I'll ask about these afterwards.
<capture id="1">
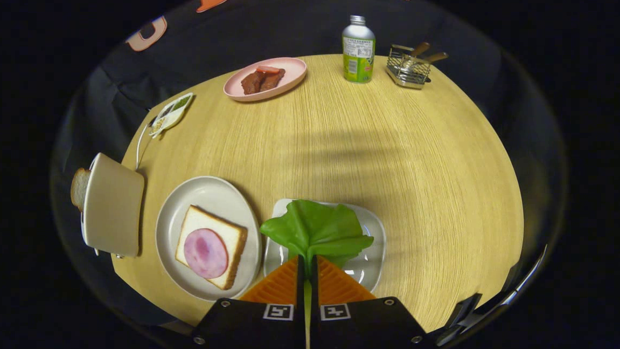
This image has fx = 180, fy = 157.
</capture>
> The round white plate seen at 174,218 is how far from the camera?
22.5 cm
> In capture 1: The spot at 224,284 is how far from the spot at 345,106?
36.4 cm
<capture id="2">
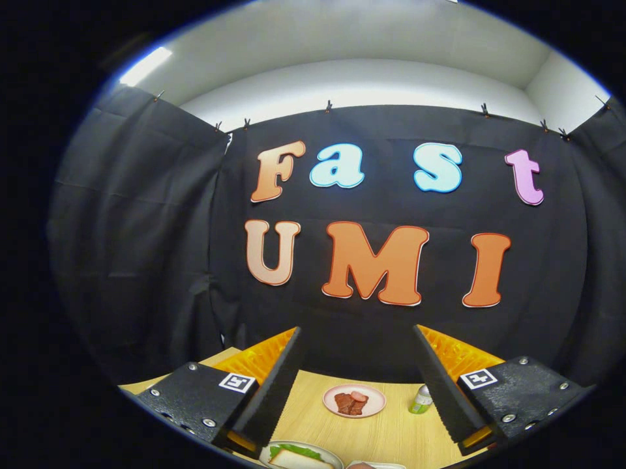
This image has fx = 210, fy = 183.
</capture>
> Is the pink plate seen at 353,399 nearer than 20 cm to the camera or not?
No
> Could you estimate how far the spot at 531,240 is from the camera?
47.1 cm
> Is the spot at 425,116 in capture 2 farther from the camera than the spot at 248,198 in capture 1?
Yes
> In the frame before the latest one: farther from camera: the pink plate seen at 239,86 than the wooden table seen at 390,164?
Yes
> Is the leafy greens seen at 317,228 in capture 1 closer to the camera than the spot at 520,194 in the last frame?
Yes
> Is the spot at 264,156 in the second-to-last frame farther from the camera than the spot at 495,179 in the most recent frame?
No
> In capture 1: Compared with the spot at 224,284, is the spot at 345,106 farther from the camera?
Yes
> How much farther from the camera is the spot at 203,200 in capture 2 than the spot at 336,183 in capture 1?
85.4 cm
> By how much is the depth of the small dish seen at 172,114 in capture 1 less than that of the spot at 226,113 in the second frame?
99.1 cm
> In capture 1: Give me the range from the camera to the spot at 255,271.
16.4 cm
